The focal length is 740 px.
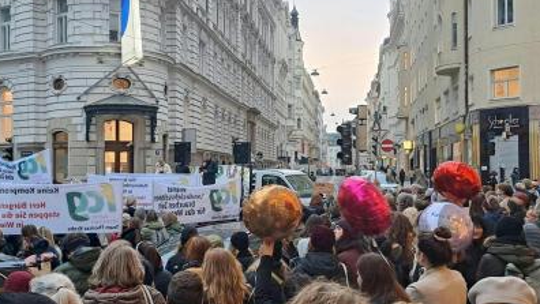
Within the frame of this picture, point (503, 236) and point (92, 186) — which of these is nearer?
point (503, 236)

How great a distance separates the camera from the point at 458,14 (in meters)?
35.1

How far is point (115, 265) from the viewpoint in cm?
484

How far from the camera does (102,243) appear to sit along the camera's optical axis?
1120 cm

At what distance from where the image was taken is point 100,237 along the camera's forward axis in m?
11.3

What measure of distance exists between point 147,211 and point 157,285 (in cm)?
529

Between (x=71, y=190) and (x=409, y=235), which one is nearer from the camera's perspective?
(x=409, y=235)

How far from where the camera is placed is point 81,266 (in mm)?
5990

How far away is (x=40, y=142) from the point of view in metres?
34.6

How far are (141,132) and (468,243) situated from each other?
28136 mm

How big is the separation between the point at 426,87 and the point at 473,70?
55.3ft

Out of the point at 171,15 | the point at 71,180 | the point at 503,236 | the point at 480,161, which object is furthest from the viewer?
the point at 171,15

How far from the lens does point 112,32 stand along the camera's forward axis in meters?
33.7

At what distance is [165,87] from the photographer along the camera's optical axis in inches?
1429

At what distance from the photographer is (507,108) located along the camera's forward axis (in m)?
30.7

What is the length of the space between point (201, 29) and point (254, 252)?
3738 centimetres

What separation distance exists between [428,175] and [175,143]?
54.7ft

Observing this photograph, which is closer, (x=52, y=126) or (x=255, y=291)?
(x=255, y=291)

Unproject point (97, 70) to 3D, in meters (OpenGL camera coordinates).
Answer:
(-7.90, 3.75, -33.24)

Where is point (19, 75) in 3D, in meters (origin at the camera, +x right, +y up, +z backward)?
(-12.19, 3.72, -35.14)

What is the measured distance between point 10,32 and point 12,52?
163 cm

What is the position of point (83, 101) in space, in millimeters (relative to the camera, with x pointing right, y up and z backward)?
(-8507, 2305, -33169)

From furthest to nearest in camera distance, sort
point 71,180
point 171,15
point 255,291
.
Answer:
point 171,15
point 71,180
point 255,291
